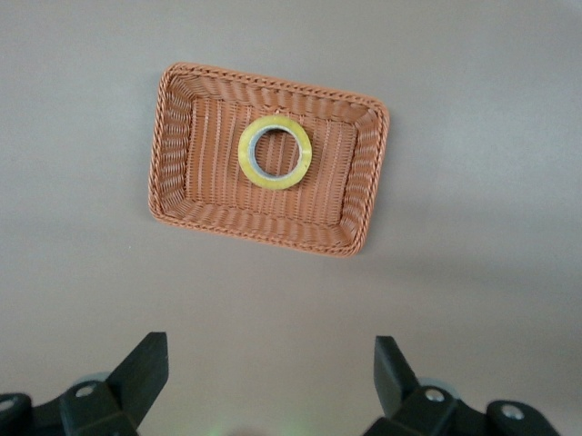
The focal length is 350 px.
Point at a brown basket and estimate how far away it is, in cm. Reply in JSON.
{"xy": [201, 191], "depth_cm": 60.5}
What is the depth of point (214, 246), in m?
0.623
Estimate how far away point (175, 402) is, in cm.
68.1
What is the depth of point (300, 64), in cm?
56.4
